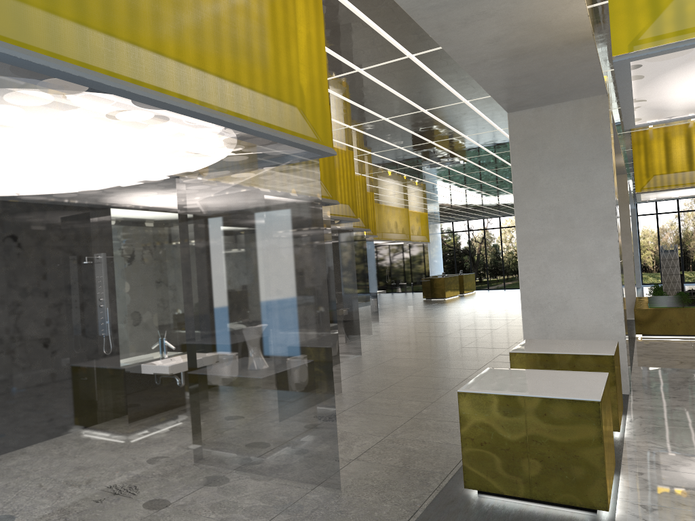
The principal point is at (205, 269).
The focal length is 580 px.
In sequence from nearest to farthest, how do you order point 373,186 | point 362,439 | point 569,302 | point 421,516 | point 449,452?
point 421,516 → point 449,452 → point 362,439 → point 569,302 → point 373,186

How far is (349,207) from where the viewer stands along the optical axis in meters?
16.3

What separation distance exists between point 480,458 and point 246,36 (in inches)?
194

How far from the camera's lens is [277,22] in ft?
19.2

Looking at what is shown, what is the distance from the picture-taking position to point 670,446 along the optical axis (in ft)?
24.5

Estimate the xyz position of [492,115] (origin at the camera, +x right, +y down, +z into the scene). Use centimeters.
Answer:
(671, -360, 1358)

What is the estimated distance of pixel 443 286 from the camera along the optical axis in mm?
39298

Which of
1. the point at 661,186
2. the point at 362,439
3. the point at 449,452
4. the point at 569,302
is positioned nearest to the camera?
the point at 449,452

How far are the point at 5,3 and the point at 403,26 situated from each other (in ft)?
21.4

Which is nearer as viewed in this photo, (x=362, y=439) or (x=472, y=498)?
(x=472, y=498)

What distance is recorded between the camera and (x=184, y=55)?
4597mm

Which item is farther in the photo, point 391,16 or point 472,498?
point 391,16

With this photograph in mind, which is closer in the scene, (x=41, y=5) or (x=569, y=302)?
(x=41, y=5)

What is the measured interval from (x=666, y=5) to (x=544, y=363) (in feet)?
17.1

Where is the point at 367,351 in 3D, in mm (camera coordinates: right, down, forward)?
(4836, 2465, 17457)

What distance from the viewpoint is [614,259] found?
407 inches

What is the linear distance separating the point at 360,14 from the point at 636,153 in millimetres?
13253

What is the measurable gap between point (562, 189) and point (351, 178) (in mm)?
6380

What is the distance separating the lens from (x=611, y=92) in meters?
12.2

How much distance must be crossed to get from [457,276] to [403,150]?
28.2 meters

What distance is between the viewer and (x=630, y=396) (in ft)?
33.2

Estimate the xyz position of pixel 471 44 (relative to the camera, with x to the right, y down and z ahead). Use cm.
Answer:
(347, -294, 757)

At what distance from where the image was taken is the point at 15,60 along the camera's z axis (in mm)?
3348
